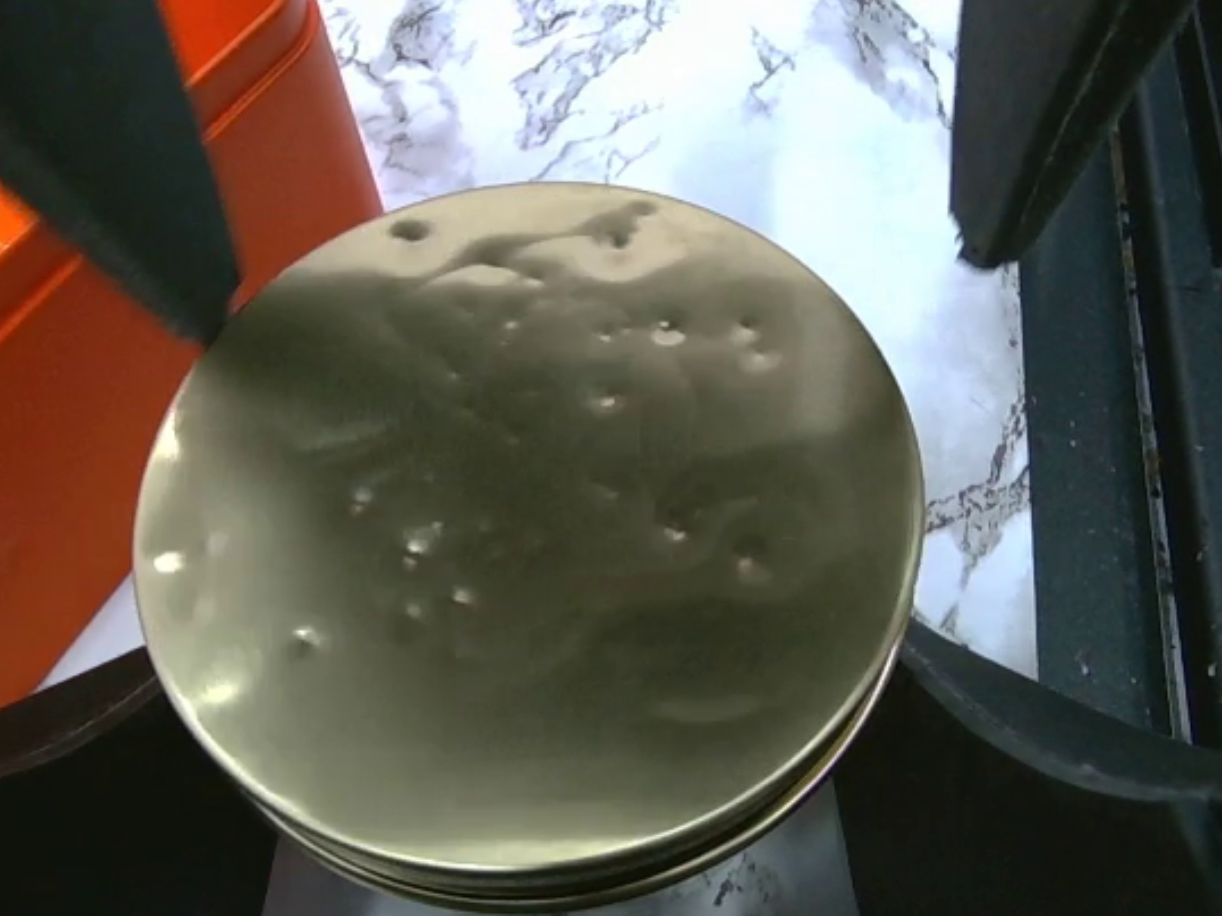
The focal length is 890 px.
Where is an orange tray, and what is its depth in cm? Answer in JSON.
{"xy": [23, 377], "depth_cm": 12.6}
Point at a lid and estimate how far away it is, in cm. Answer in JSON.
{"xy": [533, 502], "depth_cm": 8.8}
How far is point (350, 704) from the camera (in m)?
0.080
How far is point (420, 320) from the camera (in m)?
0.099
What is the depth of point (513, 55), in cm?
23.3
